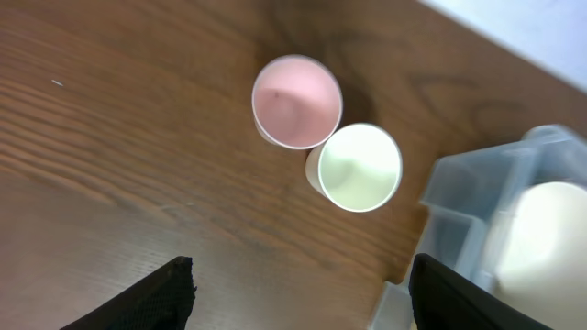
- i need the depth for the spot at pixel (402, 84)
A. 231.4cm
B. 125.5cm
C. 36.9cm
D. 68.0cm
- C
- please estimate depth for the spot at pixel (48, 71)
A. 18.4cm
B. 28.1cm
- B
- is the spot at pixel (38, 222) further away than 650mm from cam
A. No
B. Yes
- A
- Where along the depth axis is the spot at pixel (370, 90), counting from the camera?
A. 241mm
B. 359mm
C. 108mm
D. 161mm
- B
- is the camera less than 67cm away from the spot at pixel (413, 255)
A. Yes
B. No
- A
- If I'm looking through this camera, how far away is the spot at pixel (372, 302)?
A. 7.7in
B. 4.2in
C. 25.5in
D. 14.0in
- D
